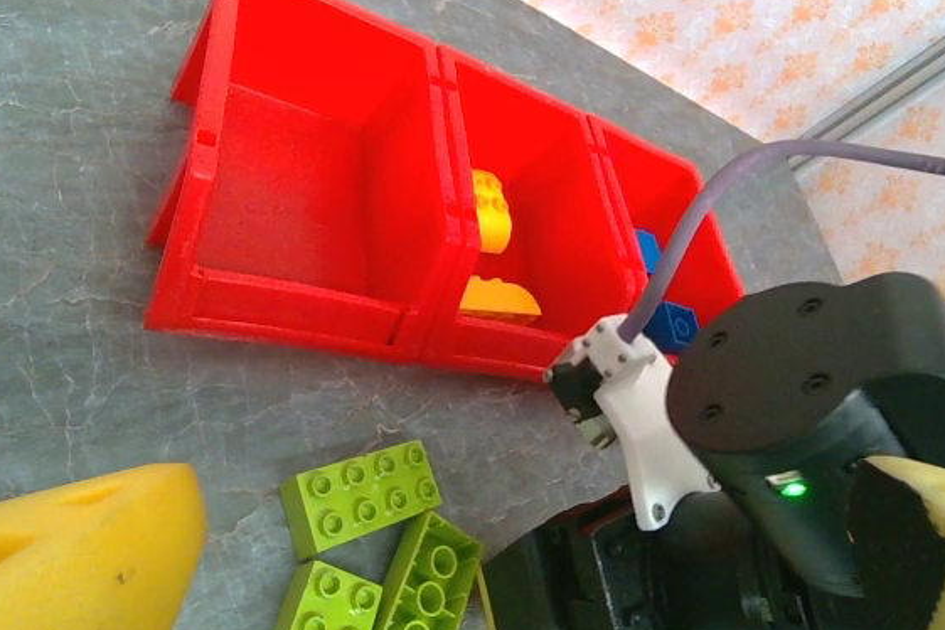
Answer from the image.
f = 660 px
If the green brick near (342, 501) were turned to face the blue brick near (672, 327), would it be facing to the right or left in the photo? Right
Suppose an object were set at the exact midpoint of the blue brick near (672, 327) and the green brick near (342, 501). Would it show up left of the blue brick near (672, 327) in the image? Yes
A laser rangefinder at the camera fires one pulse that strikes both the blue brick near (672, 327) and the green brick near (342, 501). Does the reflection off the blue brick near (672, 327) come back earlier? No
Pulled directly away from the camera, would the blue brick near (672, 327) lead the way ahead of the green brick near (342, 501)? Yes
